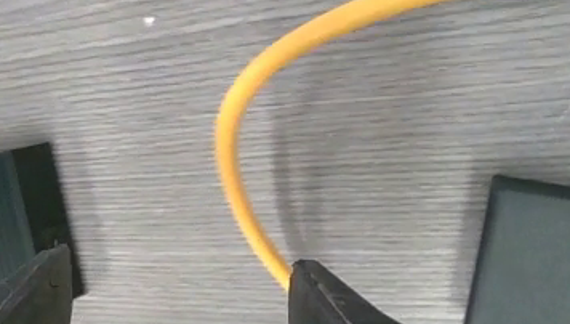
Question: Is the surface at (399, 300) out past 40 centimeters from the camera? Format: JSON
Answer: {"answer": false}

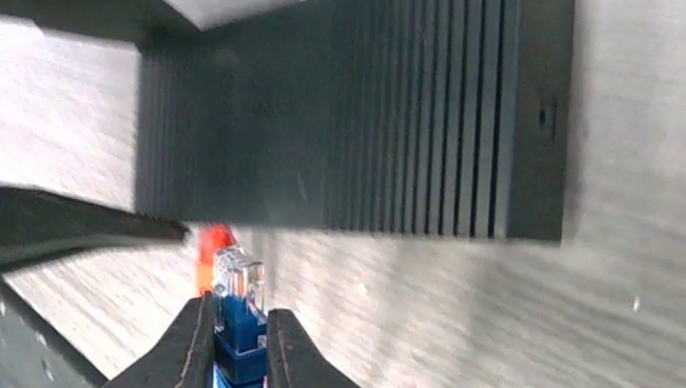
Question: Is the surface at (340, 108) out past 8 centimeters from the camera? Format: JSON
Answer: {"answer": true}

